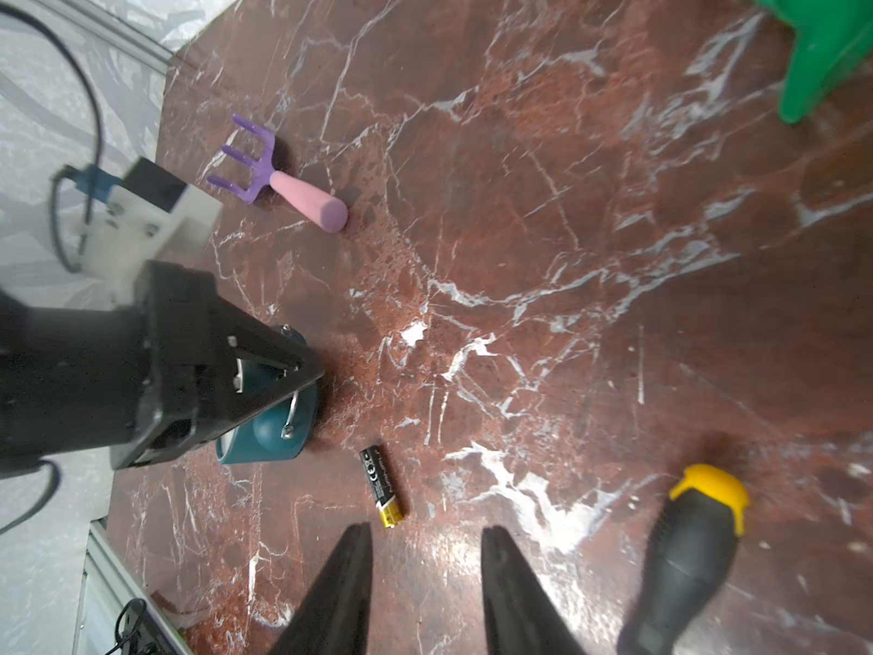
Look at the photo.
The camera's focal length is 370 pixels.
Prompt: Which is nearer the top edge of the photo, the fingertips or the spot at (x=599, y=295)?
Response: The spot at (x=599, y=295) is nearer the top of the photo than the fingertips.

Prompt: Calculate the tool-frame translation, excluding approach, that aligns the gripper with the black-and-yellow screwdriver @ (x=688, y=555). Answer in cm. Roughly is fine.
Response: The gripper should go 10 cm to the right and 5 cm down.

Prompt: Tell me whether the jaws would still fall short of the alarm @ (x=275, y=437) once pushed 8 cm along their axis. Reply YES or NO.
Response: YES

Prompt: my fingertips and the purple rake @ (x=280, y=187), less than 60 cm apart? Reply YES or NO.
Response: YES

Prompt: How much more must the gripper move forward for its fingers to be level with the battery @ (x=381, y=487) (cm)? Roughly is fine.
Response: 11 cm from the fingertips.

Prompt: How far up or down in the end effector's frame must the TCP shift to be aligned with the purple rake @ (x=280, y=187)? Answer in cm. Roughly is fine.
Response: The TCP, moving up or down in the gripper's own frame to center on the purple rake @ (x=280, y=187), needs to go 5 cm up.

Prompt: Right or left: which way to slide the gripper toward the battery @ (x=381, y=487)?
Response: Pretty sure it's left.

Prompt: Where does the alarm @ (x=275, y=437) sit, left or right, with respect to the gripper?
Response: My answer: left.

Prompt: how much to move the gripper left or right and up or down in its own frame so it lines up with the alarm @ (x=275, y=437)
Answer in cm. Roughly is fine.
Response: The in-plane displacement from the gripper axis to the alarm @ (x=275, y=437) amounts to 11 cm to the left and 9 cm down.

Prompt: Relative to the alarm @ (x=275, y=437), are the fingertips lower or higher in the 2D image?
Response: The fingertips are lower in the 2D image.

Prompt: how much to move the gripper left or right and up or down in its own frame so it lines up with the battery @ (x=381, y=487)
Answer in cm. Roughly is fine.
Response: To line the gripper up with the battery @ (x=381, y=487) in its own frame, it should move 3 cm to the left and 11 cm down.

